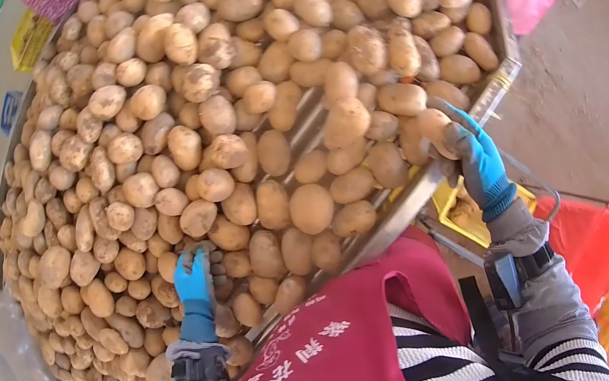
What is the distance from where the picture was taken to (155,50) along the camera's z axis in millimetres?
443

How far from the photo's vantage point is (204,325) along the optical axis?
1.406 feet

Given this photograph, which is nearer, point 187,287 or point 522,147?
point 187,287

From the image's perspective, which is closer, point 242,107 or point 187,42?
point 187,42

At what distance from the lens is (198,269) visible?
1.490 feet

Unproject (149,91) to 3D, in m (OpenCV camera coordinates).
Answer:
(-0.250, -0.152, 0.429)

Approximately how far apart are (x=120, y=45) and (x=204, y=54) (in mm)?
157

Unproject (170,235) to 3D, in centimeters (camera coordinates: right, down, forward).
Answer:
(-23.0, 7.8, 49.3)

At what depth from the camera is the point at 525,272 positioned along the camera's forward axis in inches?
11.30

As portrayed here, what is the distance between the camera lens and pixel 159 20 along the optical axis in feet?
1.383

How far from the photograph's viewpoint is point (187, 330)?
1.374 feet

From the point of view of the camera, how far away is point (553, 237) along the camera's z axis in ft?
2.173

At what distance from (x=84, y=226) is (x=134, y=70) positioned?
286mm

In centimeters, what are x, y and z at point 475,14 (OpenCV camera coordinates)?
(29.5, -30.9, 41.8)

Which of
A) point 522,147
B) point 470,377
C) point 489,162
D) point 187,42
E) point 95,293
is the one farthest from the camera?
point 522,147

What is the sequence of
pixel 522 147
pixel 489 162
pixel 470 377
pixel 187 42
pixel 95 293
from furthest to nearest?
pixel 522 147 > pixel 95 293 > pixel 187 42 > pixel 489 162 > pixel 470 377

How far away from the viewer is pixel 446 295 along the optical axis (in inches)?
14.56

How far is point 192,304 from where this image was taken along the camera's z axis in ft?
1.443

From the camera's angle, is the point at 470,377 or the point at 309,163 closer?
the point at 470,377

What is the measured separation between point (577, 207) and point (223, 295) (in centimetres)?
88.5

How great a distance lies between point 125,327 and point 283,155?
0.464m

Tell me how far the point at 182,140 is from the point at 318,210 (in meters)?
0.235

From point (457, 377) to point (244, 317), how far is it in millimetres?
412
